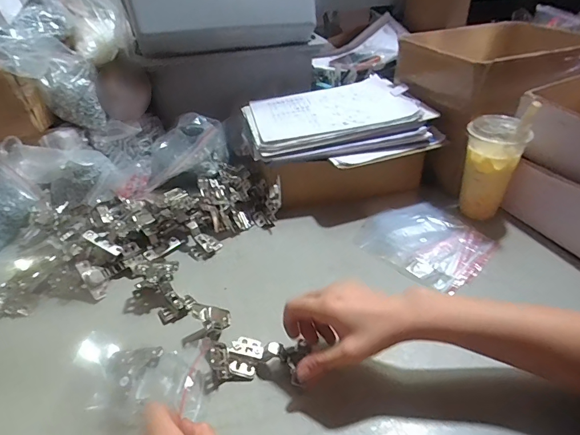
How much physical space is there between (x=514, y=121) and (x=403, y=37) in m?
0.302

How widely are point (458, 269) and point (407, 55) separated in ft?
1.400

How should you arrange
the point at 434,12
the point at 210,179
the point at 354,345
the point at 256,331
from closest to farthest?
the point at 354,345 → the point at 256,331 → the point at 210,179 → the point at 434,12

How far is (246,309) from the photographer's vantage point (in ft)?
1.734

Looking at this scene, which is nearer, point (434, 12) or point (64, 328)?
point (64, 328)

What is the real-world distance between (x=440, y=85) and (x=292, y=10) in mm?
325

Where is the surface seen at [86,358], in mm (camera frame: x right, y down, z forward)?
(-234, 163, 452)

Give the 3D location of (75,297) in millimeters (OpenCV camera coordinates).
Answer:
(-303, 113, 554)

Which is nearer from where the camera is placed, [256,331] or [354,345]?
[354,345]

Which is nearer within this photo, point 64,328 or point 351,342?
point 351,342

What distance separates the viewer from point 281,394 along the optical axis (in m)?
0.427

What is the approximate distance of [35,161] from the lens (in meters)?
0.685

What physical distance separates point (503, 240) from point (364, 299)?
34.5 cm

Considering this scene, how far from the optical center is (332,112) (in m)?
0.747

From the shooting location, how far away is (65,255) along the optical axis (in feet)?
1.892

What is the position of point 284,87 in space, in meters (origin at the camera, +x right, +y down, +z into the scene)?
(-0.014, -0.301, 0.910)

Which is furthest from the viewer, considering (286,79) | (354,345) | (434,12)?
(434,12)

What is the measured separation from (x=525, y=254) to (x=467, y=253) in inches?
3.47

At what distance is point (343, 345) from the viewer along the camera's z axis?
39.3 cm

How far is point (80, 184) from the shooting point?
0.706 meters

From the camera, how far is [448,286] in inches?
21.91

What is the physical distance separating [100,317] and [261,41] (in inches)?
24.14

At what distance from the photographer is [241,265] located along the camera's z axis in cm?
59.4
